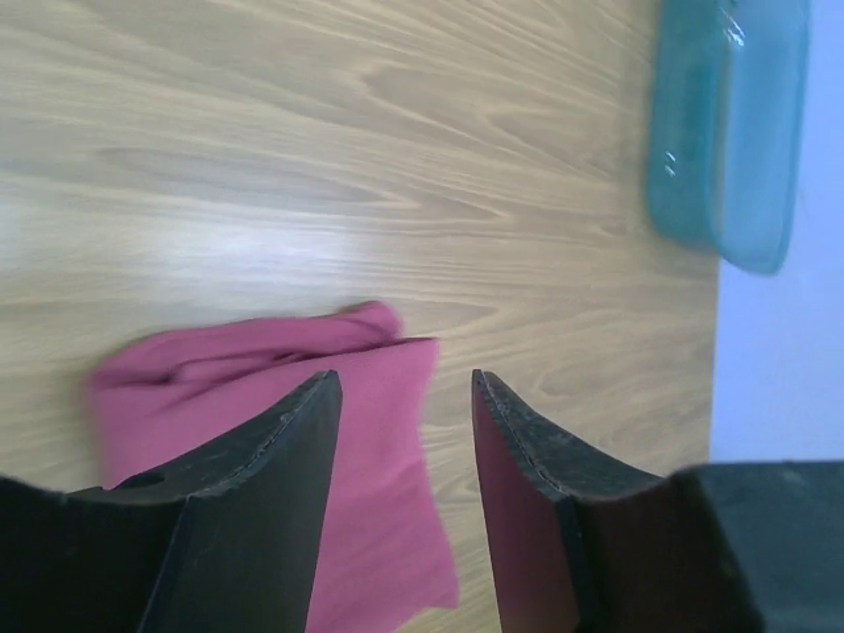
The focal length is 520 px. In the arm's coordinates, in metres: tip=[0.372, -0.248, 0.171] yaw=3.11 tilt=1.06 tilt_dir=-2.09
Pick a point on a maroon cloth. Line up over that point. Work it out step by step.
Maroon cloth: pixel (182, 385)
Where the gripper would land: (230, 355)
Offset right in the image ≈ -0.023 m
Offset up in the image ≈ -0.013 m
Image right, in the arm's axes = (cos(yaw), sin(yaw)) = (cos(3.11), sin(3.11)) = (-1.000, 0.032)
Image up, in the arm's axes = (-sin(yaw), cos(yaw)) = (-0.032, -1.000)
Move = offset right × image right + offset up × image up = -0.023 × (-1.000, 0.032) + (-0.013) × (-0.032, -1.000) = (0.023, 0.012) m
Target = tip + move = (0.372, -0.248) + (0.023, 0.012) = (0.395, -0.236) m
Length of the move = √(0.023² + 0.012²) = 0.026 m
Lined up already (within 0.02 m)? 0.026 ≥ 0.02, so no
